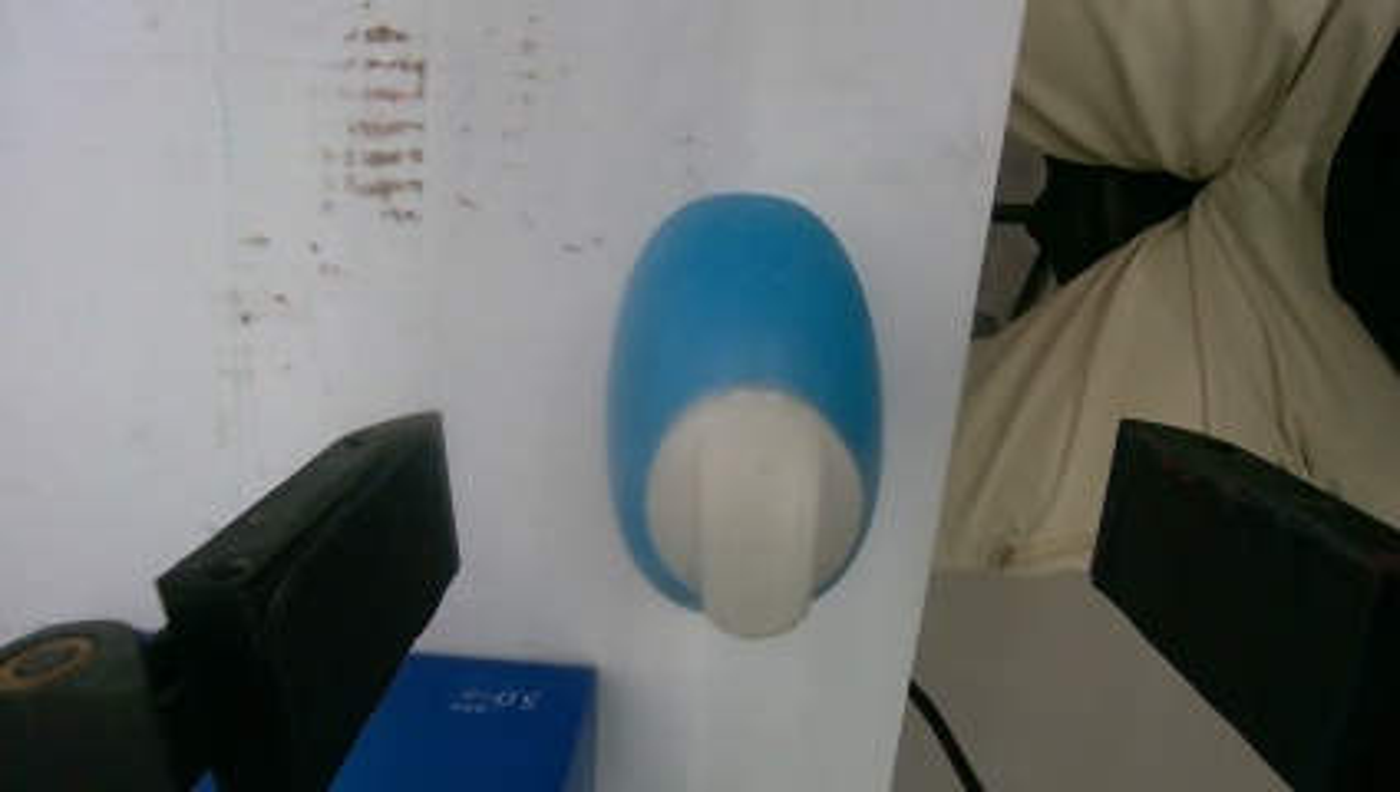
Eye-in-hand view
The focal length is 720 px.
Can you tell whether the white cap is broader than 1.5 cm? Return a boolean.
True
please estimate depth for the white cap
(in cm) Number only.
10.1
